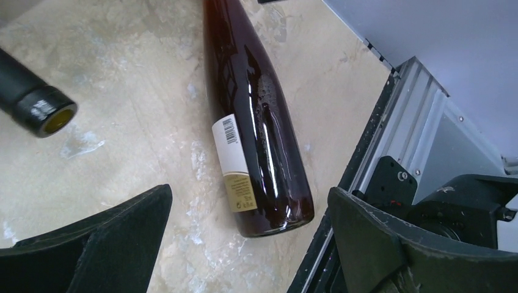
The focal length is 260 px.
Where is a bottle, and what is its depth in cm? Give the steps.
Location: (269, 191)
Opposite edges: (214, 123), (286, 105)
Size in the image = √((286 − 214)² + (123 − 105)²) = 74 px
Physical size ≈ 6.6 cm
Depth = focal length × physical size / size in the image = 260 × 6.6 / 74 = 23.2 cm
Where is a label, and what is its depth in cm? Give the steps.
Location: (229, 146)
Opposite edges: (221, 119), (244, 211)
Size in the image = √((244 − 221)² + (211 − 119)²) = 95 px
Physical size ≈ 8.0 cm
Depth = focal length × physical size / size in the image = 260 × 8.0 / 95 = 21.9 cm
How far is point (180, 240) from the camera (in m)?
0.244
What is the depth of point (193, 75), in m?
0.281
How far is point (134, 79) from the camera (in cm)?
25.6
